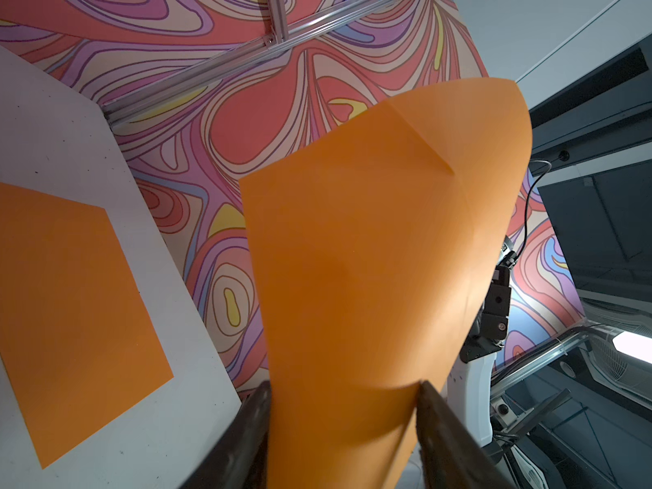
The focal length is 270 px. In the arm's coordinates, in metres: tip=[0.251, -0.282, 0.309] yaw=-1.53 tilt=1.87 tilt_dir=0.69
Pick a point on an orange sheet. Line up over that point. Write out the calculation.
Orange sheet: pixel (79, 347)
Spot straight below the gripper: (342, 395)
Offset right in the image: about -0.134 m
Offset up in the image: about 0.241 m
Image right, in the arm's axes = (cos(yaw), sin(yaw)) = (cos(-1.53), sin(-1.53)) = (0.041, -0.999)
Image up, in the arm's axes = (-sin(yaw), cos(yaw)) = (0.999, 0.041)
Move = offset right * image right + offset up * image up = -0.134 * (0.041, -0.999) + 0.241 * (0.999, 0.041) = (0.235, 0.144) m
New position = tip + move = (0.251, -0.282) + (0.235, 0.144) = (0.486, -0.138) m
Length of the move = sqrt(0.235^2 + 0.144^2) = 0.276 m
Lined up already (within 0.02 m)? 0.276 >= 0.02, so no
